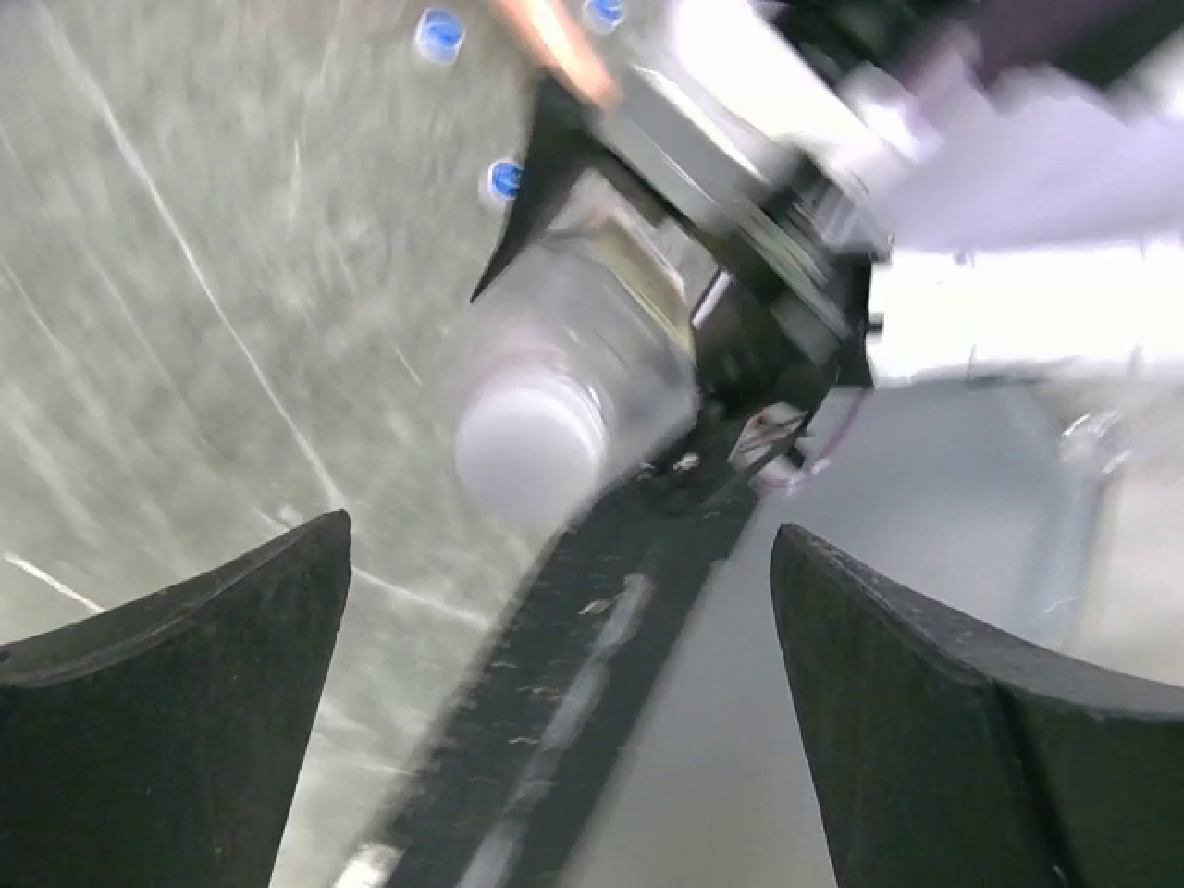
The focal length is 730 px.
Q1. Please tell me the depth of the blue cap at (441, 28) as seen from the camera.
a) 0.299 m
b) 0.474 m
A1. b) 0.474 m

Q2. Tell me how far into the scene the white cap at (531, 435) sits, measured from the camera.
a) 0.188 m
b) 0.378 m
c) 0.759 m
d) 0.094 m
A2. a) 0.188 m

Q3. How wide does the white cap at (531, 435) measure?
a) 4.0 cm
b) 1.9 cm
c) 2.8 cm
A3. a) 4.0 cm

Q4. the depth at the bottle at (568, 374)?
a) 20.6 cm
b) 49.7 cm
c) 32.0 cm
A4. a) 20.6 cm

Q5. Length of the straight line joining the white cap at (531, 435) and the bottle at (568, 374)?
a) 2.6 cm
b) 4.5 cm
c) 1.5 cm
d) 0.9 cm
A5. a) 2.6 cm

